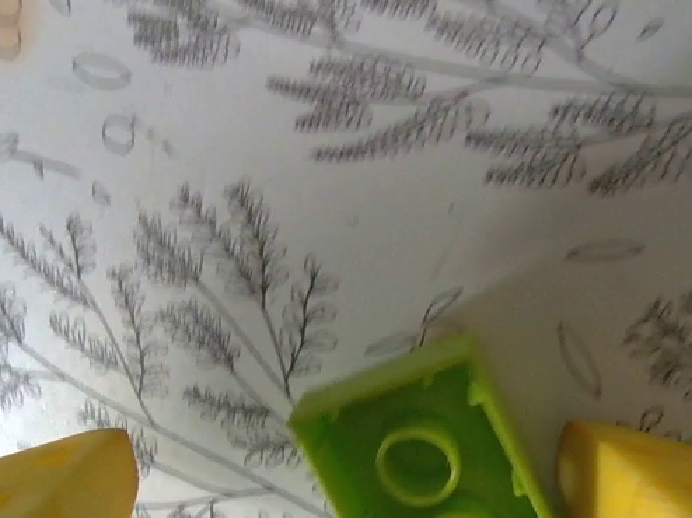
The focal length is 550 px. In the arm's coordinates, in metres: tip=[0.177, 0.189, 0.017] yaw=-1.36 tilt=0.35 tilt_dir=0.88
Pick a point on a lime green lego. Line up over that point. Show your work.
Lime green lego: at (412, 448)
Spot straight below the gripper: (347, 454)
Offset right in the picture ≈ 0.011 m
Offset up in the picture ≈ 0.002 m
Picture right, in the arm's axes = (cos(yaw), sin(yaw)) = (cos(-1.36), sin(-1.36)) = (0.209, -0.978)
Picture up, in the arm's axes = (-sin(yaw), cos(yaw)) = (0.978, 0.209)
Move = offset right × picture right + offset up × picture up = 0.011 × (0.209, -0.978) + 0.002 × (0.978, 0.209) = (0.004, -0.010) m
Target = tip + move = (0.177, 0.189) + (0.004, -0.010) = (0.181, 0.179) m
Distance to move = √(0.004² + (-0.010)²) = 0.011 m
Lined up to begin with (within 0.02 m)? 0.011 < 0.02, so yes
